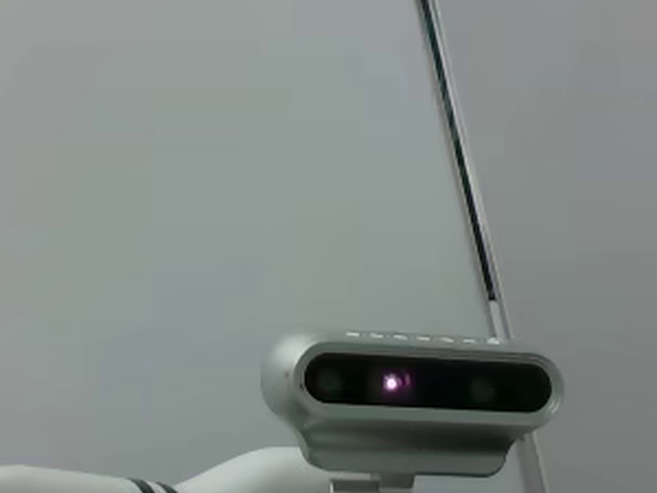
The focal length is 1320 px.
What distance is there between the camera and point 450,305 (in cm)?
64.6

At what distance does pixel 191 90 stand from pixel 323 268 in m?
0.130

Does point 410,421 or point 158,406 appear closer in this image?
point 410,421

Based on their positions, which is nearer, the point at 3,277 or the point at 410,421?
the point at 410,421

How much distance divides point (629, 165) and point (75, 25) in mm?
308

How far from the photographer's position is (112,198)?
0.715 meters

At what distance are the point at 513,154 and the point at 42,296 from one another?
263mm

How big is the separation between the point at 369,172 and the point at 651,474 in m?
0.200

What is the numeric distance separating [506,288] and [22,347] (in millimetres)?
263

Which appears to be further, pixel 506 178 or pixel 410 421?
pixel 506 178

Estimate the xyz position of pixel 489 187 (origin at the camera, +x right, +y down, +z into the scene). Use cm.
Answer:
(7.9, -2.9, 65.4)

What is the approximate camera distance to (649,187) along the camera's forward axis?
0.649 m

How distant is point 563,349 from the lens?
0.638m

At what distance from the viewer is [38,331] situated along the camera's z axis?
2.338 ft

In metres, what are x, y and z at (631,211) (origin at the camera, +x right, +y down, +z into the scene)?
(0.147, -0.017, 0.648)

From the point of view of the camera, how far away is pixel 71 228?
28.28 inches

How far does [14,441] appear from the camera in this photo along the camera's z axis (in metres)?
0.705

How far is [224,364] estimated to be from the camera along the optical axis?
666 mm

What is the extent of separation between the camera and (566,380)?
2.085 ft

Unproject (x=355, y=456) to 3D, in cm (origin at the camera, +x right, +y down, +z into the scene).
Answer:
(0.9, 7.2, 45.2)

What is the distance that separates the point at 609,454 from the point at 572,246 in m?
0.102
